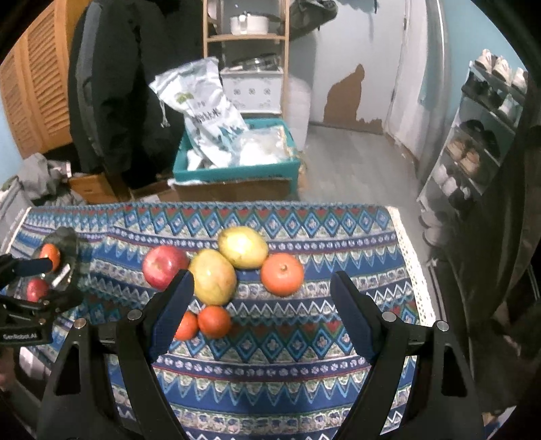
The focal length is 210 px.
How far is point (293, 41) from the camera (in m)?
0.715
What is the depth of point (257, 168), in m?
0.530
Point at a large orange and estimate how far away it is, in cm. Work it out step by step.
Pixel: (282, 274)
Endpoints: (260, 275), (304, 275)
Apparent size = 304 - 260 = 44 px
True size ~ 6.2 cm
Distance = focal length * true size / apparent size = 210 * 6.2 / 44 = 29.6 cm
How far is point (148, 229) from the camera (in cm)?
36.2
